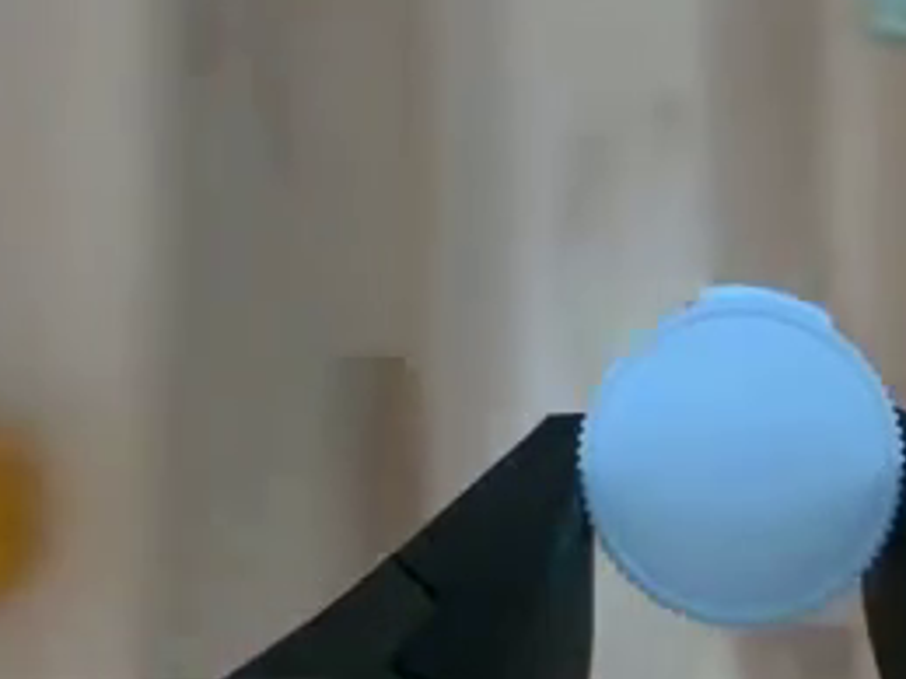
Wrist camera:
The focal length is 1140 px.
**open gripper how much for the white cap at pixel (736, 439)? A rough figure will do. Don't use digits.**
One inch

**Say the depth of the white cap at pixel (736, 439). A rough figure will do. Don't use digits.**
Four inches

